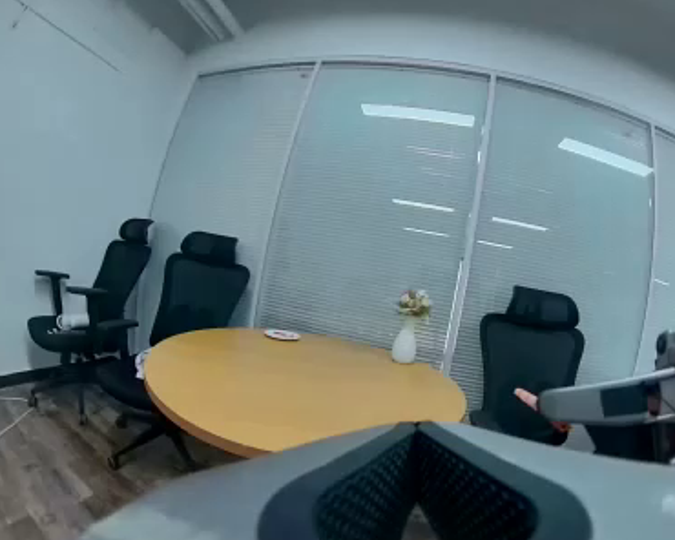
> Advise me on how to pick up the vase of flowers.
Grip the body of the vase gently and keep it upright so that it doesn't tip or spill.
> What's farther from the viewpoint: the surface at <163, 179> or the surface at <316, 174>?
surface at <163, 179>
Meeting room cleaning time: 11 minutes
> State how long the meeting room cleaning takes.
11 minutes
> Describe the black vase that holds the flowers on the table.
The vase holding the flowers is white, not black.
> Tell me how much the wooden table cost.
Can't tell from a photo.
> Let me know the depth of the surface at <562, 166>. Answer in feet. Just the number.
3.6
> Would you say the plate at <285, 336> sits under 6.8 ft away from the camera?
yes
